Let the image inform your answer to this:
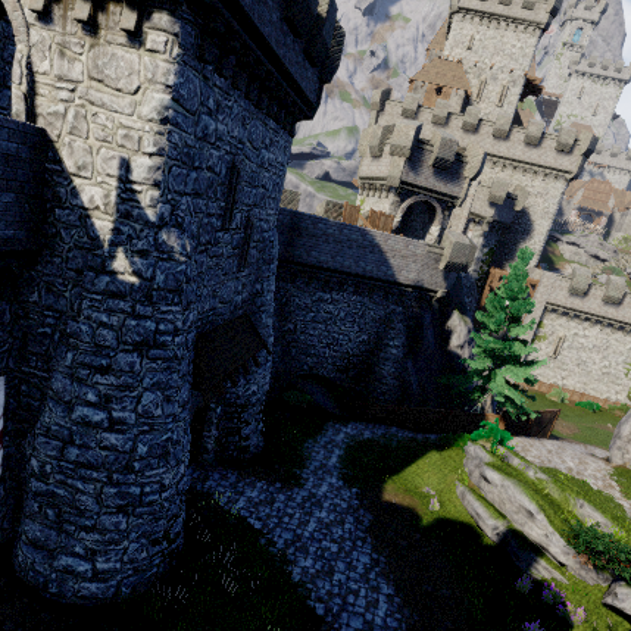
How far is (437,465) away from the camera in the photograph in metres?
21.8

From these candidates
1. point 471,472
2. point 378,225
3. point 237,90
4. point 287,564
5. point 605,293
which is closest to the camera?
point 237,90

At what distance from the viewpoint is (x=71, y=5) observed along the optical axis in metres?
10.1

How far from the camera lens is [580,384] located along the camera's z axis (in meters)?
44.8

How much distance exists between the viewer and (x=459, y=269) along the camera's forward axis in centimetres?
2930

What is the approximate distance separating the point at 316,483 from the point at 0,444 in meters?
12.2

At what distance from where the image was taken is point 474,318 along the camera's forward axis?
168ft

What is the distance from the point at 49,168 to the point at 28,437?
6715 mm

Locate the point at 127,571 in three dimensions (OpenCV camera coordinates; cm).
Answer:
(-496, 675, 1164)

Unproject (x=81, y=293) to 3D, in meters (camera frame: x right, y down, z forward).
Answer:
(-5.50, -0.47, 11.12)

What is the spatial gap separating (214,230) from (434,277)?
61.8 ft

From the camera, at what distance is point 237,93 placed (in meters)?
13.0

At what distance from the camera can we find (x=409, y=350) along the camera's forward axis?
30093mm

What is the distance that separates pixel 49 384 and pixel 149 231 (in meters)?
4.82

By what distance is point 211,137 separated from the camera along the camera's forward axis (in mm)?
12091

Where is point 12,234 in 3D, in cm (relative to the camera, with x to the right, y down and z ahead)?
(-647, -167, 1024)

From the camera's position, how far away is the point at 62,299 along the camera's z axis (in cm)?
1126

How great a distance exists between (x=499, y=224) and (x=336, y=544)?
3902cm

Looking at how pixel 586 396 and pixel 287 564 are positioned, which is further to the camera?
pixel 586 396

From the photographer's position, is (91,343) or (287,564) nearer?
(91,343)

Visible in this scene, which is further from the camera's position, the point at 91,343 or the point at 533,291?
the point at 533,291

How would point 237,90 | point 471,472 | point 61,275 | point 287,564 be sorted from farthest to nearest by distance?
point 471,472
point 287,564
point 237,90
point 61,275

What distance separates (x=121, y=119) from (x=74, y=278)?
144 inches
